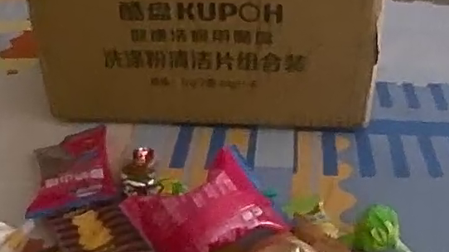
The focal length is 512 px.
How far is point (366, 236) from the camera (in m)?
0.26
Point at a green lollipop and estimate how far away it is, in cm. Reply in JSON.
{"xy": [378, 227], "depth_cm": 25.7}
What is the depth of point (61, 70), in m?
0.33
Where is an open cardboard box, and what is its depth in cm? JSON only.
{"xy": [204, 13], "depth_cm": 30.3}
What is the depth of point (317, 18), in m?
0.30
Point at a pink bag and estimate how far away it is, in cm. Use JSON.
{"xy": [204, 223], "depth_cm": 23.8}
